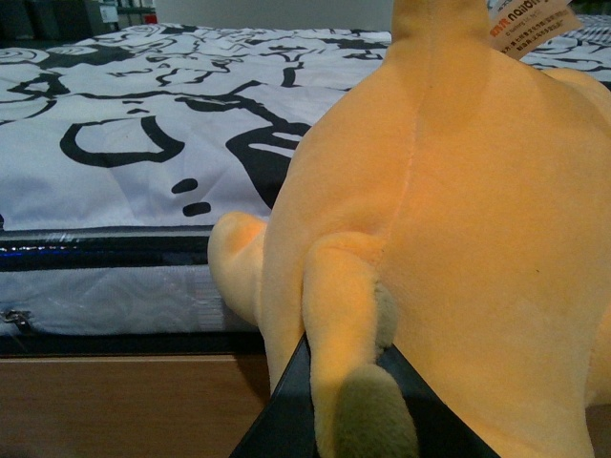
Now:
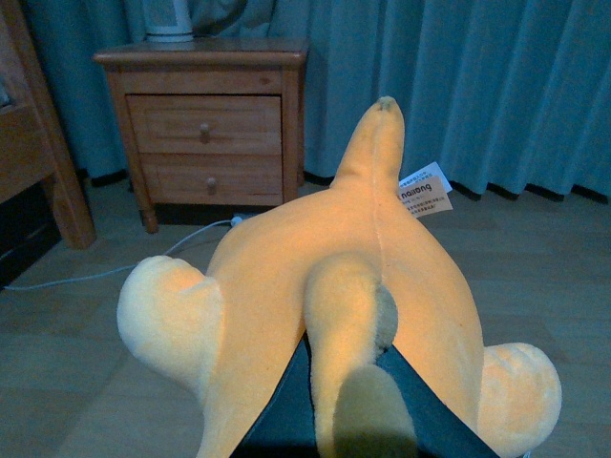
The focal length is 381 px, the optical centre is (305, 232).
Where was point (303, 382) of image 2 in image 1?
on the gripper
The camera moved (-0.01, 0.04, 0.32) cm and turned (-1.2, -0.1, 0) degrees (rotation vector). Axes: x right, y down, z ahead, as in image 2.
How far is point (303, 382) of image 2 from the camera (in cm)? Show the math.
Match in image 1: it moves with the camera, so can't triangulate
Depth by eye: about 6.7 cm
